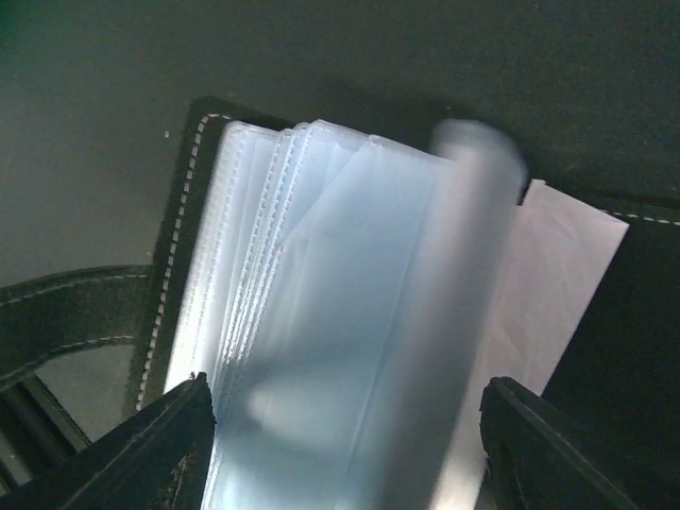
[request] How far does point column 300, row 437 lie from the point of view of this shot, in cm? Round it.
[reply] The camera is 9 centimeters from point column 300, row 437.
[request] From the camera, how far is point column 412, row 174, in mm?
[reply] About 85 millimeters.
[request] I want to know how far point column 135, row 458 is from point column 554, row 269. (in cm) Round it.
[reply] approx 9 centimeters
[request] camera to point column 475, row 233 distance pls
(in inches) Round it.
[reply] Roughly 4 inches from the viewpoint.
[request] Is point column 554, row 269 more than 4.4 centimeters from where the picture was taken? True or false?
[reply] true
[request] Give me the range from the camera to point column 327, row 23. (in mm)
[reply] Somewhere near 139 millimeters.
